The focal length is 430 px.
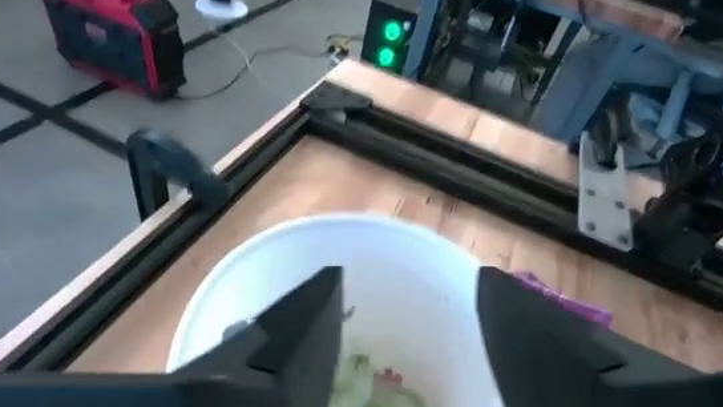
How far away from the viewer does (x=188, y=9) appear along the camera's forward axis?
97.96 inches

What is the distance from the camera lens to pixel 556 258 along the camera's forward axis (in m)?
0.384

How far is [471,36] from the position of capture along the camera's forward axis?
2.272m

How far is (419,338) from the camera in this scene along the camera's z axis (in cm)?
24.3

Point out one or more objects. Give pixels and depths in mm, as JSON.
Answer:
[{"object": "white bucket", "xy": [221, 319], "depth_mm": 190}]

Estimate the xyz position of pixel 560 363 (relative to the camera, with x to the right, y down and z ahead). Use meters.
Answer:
(0.032, 0.026, 0.067)

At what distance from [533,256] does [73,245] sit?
135.5 centimetres

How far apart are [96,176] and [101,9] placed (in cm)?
61.6

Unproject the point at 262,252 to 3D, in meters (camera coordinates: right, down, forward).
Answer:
(-0.045, 0.022, 0.198)

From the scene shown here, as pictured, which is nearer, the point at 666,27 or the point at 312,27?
the point at 666,27

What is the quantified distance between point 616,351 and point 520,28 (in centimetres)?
267.5

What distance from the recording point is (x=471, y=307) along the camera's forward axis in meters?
0.207

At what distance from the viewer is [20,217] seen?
4.348 feet

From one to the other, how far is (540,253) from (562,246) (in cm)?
2.9

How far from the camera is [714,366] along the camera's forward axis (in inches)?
13.00

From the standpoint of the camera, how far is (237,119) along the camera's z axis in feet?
6.093

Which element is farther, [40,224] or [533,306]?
[40,224]

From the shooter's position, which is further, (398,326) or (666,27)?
(666,27)
